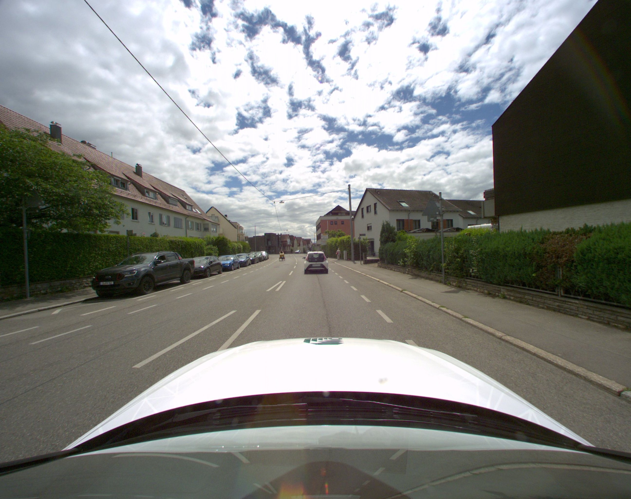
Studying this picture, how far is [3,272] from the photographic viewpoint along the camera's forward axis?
27.2 ft

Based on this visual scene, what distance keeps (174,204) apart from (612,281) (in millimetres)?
42843

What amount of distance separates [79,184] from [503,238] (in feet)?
52.9

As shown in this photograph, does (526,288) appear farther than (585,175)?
No

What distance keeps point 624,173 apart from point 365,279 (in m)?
9.40

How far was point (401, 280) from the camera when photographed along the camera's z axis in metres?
10.6

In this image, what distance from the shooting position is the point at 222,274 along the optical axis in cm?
1831

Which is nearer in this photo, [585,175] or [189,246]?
[585,175]

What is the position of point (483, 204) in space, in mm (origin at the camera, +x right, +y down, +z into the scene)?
(8260, -2166, 11894)

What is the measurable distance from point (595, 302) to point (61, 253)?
1765 cm

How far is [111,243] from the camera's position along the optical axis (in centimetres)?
1313

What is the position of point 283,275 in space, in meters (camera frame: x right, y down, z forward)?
(-2.30, 1.72, 15.13)

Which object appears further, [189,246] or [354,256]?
[354,256]

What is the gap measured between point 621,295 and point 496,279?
2.73 metres

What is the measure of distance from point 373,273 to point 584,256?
10248 millimetres

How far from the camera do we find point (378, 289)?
29.3 feet

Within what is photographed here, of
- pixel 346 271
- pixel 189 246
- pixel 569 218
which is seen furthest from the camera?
pixel 189 246

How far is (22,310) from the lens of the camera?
7420 mm

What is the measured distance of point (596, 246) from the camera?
14.0 ft

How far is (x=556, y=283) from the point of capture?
5026mm

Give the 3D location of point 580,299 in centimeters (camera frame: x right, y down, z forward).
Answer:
(506, 99, 459)

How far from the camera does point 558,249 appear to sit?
5.00m

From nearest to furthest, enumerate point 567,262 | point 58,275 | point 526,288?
point 567,262 < point 526,288 < point 58,275
